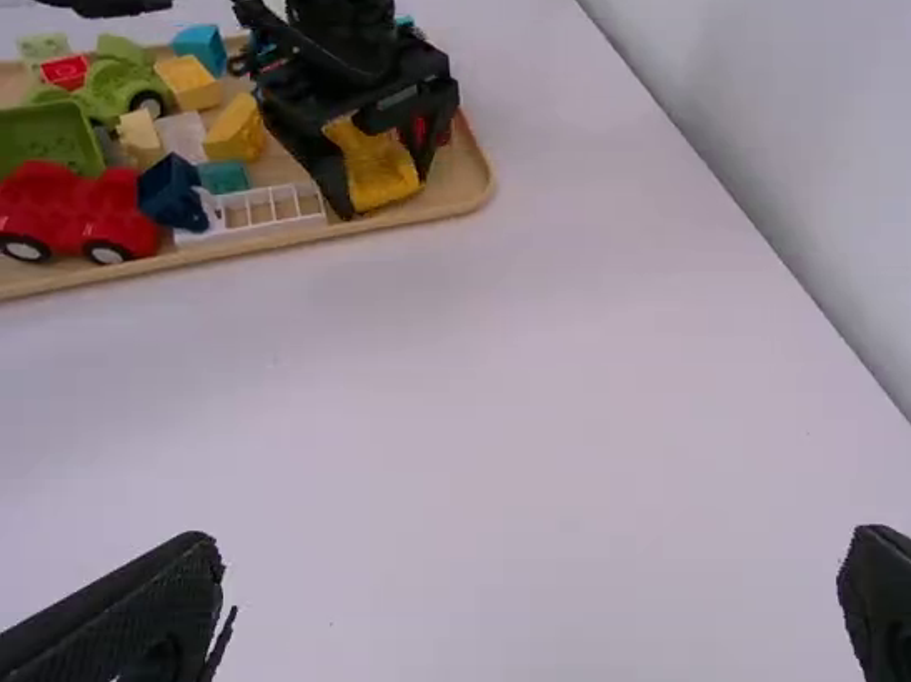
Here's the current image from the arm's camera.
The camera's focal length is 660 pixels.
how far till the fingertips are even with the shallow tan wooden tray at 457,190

16.2 in

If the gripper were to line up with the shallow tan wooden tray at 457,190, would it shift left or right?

Left

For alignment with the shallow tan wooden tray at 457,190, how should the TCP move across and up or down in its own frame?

Left: 2.3 in; down: 1.9 in

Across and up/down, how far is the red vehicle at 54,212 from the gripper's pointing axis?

Left: 11.7 in; down: 1.5 in

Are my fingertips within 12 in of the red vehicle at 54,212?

No

